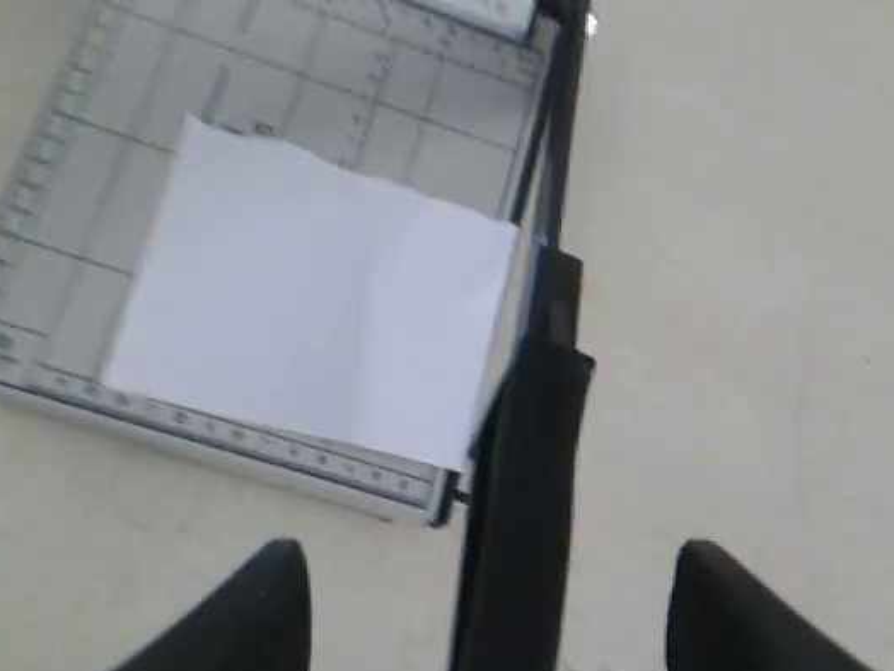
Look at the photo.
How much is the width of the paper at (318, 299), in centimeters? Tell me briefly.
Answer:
Measured across, the paper at (318, 299) comes to 13.1 centimeters.
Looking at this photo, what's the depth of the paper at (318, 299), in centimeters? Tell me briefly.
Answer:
Measured from the camera, the paper at (318, 299) is 31.8 centimeters away.
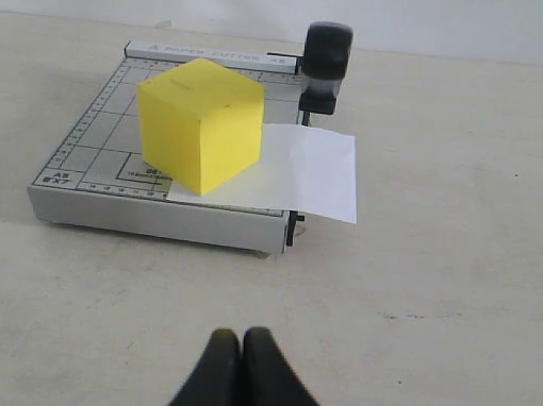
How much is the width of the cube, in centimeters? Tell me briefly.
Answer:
Measured across, the cube comes to 8.2 centimeters.
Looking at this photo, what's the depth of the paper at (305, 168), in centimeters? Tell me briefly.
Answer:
Measured from the camera, the paper at (305, 168) is 38.2 centimeters away.
